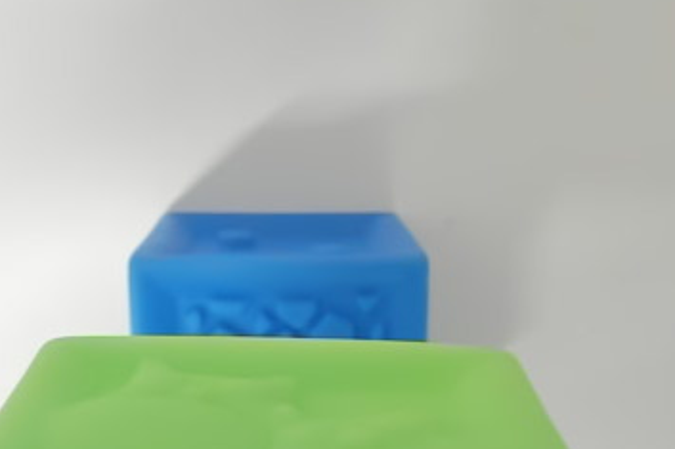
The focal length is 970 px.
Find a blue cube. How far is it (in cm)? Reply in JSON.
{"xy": [276, 276], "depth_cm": 17.2}
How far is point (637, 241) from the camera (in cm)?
22.0
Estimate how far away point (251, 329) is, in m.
0.17
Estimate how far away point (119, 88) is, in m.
0.21
